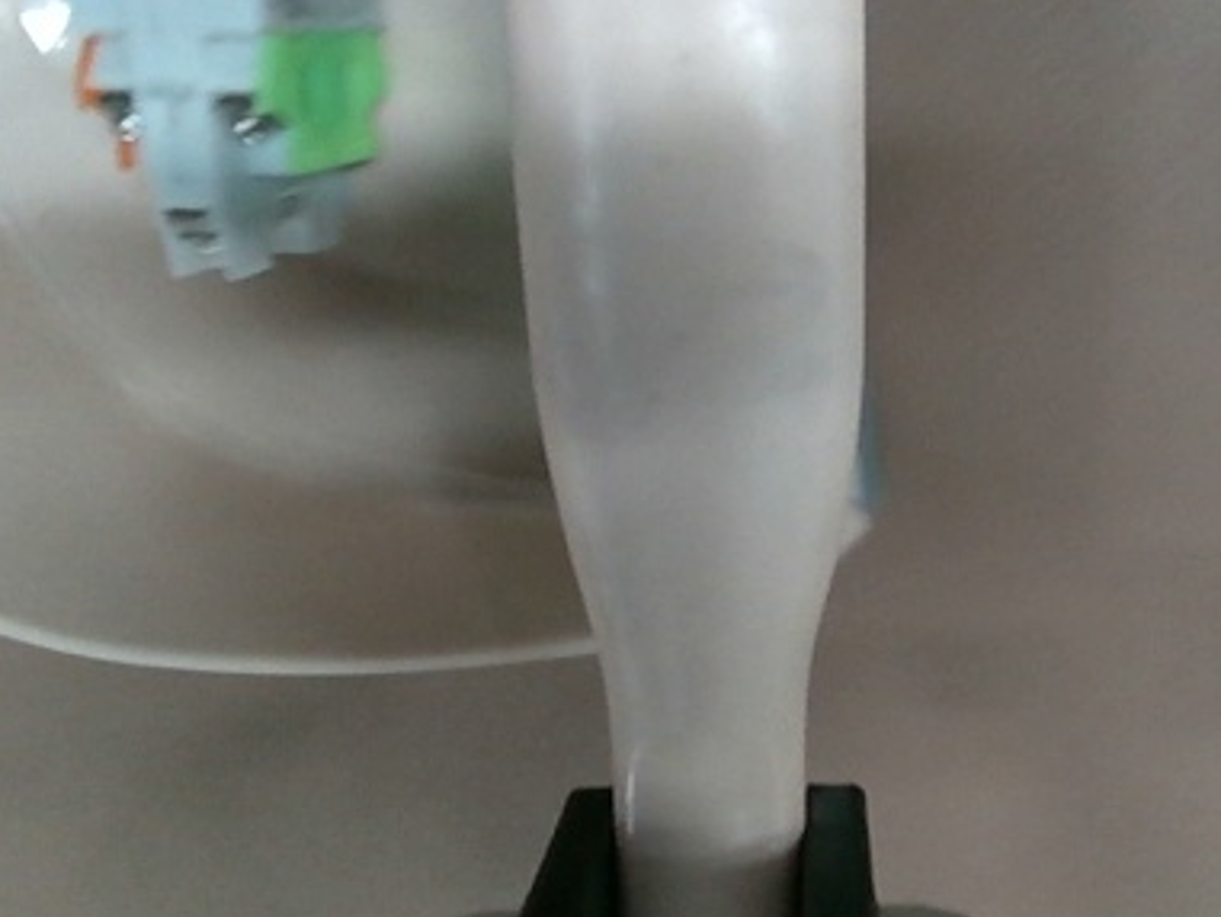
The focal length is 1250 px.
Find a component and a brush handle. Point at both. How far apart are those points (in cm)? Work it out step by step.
Component: at (232, 78), depth ≈ 17.3 cm
Brush handle: at (693, 270), depth ≈ 12.2 cm
Difference in the image plane ≈ 7.6 cm
Depth difference = 17.3 - 12.2 = 5.1 cm
Distance = sqrt(difference in the image plane^2 + depth difference^2) = sqrt(7.6^2 + 5.1^2) = 9.2 cm
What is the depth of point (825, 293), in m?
0.130
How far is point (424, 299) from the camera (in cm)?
20.7
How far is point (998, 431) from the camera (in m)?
0.208
